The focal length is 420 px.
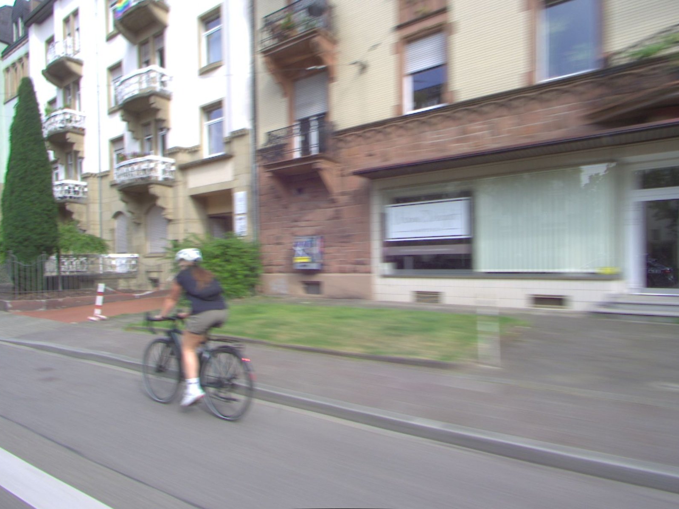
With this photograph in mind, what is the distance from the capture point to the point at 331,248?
1316 cm

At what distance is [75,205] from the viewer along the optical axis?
21613 mm

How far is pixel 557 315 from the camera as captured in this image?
8870mm

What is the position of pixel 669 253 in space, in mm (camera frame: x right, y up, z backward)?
(8706, 40, -10981)

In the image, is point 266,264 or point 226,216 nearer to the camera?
point 266,264

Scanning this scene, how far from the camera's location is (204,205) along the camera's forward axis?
57.8ft

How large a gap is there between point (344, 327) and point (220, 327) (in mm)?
3707

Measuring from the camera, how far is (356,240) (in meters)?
12.6

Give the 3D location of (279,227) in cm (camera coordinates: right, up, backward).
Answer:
(-207, 88, -1447)

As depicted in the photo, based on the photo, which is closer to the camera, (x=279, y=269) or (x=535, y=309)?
(x=535, y=309)

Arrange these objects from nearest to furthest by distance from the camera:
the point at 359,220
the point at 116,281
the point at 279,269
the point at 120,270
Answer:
the point at 359,220
the point at 279,269
the point at 116,281
the point at 120,270

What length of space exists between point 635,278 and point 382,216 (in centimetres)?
626

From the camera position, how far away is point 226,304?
13.3 ft

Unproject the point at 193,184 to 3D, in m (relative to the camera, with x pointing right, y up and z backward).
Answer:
(-5.93, 2.74, -16.96)

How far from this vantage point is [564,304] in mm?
9410

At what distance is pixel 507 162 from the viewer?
33.1 feet

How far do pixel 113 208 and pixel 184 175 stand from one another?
656cm

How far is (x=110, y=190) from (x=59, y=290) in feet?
25.0

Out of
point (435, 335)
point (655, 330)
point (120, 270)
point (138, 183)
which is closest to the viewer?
point (435, 335)

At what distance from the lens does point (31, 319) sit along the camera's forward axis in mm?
10949

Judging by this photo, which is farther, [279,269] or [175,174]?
[175,174]

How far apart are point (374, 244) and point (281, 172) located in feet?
13.1

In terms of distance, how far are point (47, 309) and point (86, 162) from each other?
1213 centimetres
